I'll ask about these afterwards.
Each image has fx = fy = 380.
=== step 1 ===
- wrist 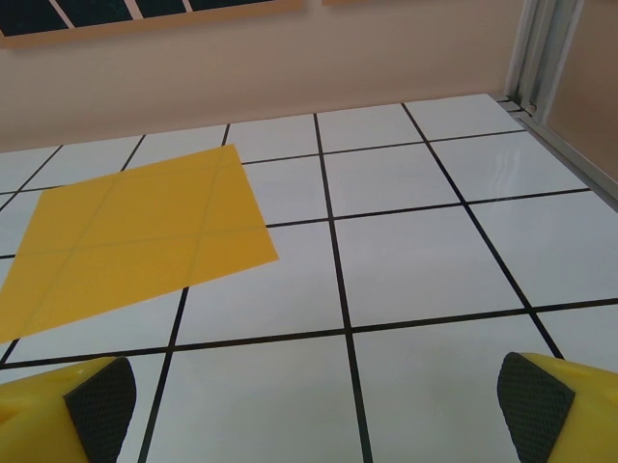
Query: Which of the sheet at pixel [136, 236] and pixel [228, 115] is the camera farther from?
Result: Pixel [228, 115]
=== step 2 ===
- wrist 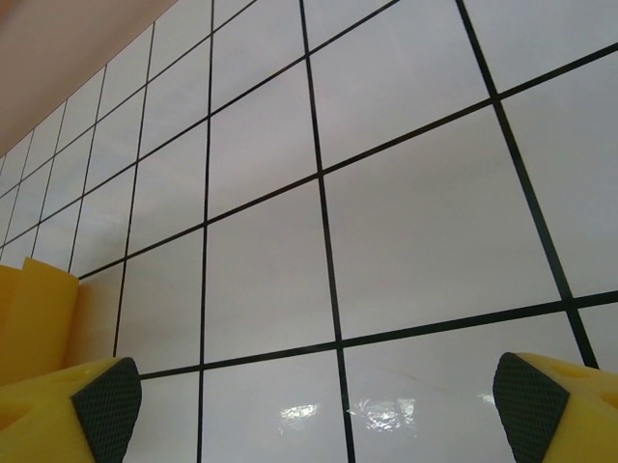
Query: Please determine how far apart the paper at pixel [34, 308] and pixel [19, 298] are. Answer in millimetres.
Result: 15 mm
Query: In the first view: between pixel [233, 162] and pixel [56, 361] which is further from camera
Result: Pixel [233, 162]
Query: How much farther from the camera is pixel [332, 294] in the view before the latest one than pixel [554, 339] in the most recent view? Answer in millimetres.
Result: 92 mm
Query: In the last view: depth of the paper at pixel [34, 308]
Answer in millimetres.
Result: 313 mm
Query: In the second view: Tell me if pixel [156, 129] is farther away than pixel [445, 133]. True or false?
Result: True
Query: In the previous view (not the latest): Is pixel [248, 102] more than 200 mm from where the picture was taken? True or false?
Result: True
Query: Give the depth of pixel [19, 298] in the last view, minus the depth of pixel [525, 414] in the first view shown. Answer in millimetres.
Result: 221 mm
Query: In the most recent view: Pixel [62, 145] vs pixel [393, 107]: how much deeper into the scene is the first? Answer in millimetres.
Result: 286 mm
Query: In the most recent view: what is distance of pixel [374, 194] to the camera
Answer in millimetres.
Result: 204 mm
